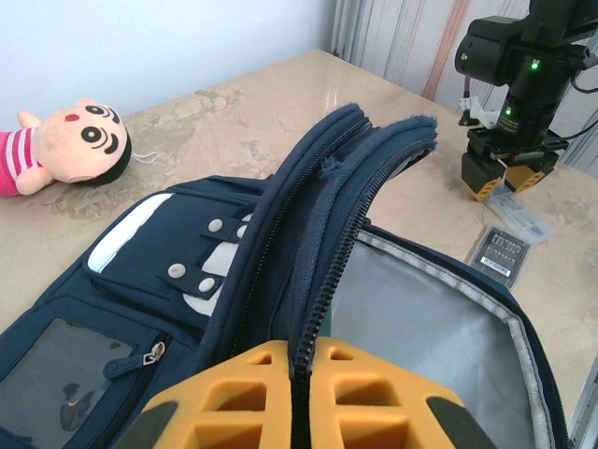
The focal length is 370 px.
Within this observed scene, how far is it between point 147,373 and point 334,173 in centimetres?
24.1

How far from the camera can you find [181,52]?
678 mm

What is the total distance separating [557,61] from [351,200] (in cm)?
40.5

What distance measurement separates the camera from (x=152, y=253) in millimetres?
331

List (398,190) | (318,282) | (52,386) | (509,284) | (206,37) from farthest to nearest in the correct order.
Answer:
1. (206,37)
2. (398,190)
3. (509,284)
4. (52,386)
5. (318,282)

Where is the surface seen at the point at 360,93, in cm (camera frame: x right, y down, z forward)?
(13.0, -25.8, 72.6)

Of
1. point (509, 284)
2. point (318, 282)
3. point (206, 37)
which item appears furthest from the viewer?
point (206, 37)

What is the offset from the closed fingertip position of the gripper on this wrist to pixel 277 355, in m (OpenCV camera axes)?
(-0.005, -0.005, -0.014)

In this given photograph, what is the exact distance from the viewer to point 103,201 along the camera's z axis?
1.538 ft

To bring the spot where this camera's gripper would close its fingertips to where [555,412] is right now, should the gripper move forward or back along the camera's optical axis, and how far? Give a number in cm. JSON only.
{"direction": "forward", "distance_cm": 11.9}

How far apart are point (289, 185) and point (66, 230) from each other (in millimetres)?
420

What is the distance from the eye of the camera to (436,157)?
596 mm

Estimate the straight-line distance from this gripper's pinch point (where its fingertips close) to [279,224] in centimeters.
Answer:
4.1

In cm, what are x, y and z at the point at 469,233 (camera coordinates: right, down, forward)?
(23.2, 1.5, 48.3)

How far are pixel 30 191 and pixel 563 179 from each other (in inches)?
30.19

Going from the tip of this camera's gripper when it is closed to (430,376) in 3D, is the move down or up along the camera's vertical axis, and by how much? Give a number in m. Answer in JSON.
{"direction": "down", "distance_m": 0.078}

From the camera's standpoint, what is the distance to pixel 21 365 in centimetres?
27.0

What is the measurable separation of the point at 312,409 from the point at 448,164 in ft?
1.941

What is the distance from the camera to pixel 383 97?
0.722 metres

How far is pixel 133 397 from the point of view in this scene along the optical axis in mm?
257

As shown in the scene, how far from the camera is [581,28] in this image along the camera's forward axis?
13.76 inches

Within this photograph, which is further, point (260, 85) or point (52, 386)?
point (260, 85)

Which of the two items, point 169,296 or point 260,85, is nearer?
point 169,296

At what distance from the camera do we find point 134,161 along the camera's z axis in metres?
0.528

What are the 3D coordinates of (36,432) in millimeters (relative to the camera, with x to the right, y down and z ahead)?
(-172, 140, 240)

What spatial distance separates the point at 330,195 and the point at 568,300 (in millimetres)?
459
